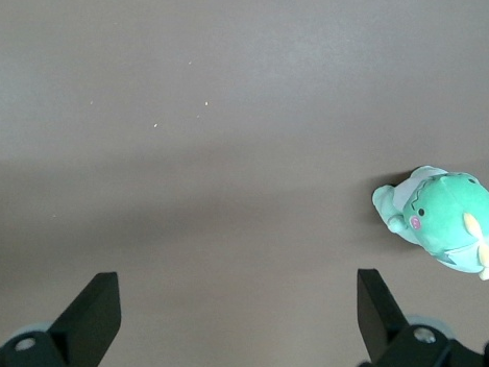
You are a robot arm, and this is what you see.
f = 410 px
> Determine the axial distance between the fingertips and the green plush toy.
0.262 m
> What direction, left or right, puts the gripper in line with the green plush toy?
right
